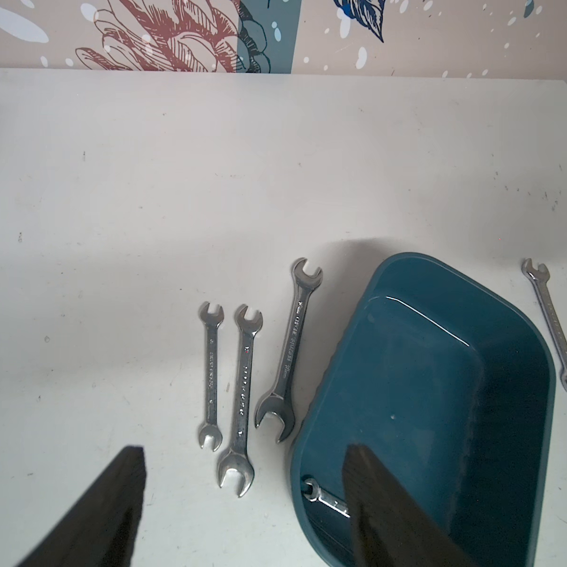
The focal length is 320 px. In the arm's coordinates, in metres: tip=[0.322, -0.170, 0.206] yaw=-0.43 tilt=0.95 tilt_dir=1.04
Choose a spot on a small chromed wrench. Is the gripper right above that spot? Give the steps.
Small chromed wrench: pixel (274, 404)
Going straight down, the gripper lands at: (215, 454)
Error right in the image: about 0.052 m
Error up in the image: about 0.037 m
Image right, in the arm's axes = (cos(yaw), sin(yaw)) = (cos(-0.43), sin(-0.43)) = (0.909, -0.417)
Image up, in the arm's axes = (-sin(yaw), cos(yaw)) = (0.417, 0.909)
Move = error right * image right + error up * image up = 0.052 * (0.909, -0.417) + 0.037 * (0.417, 0.909) = (0.063, 0.012) m
Target = tip + move = (0.322, -0.170) + (0.063, 0.012) = (0.385, -0.158) m
Length of the move = sqrt(0.063^2 + 0.012^2) = 0.064 m
Lined up (within 0.02 m)? 0.064 >= 0.02, so no
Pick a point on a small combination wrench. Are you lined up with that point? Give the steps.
Small combination wrench: pixel (211, 320)
Going straight down, the gripper lands at: (215, 454)
Error right in the image: about -0.008 m
Error up in the image: about 0.111 m
Image right, in the arm's axes = (cos(yaw), sin(yaw)) = (cos(-0.43), sin(-0.43)) = (0.909, -0.417)
Image up, in the arm's axes = (-sin(yaw), cos(yaw)) = (0.417, 0.909)
Move = error right * image right + error up * image up = -0.008 * (0.909, -0.417) + 0.111 * (0.417, 0.909) = (0.039, 0.104) m
Target = tip + move = (0.322, -0.170) + (0.039, 0.104) = (0.361, -0.066) m
Length of the move = sqrt(0.039^2 + 0.104^2) = 0.111 m
Lined up (within 0.02 m)? 0.111 >= 0.02, so no
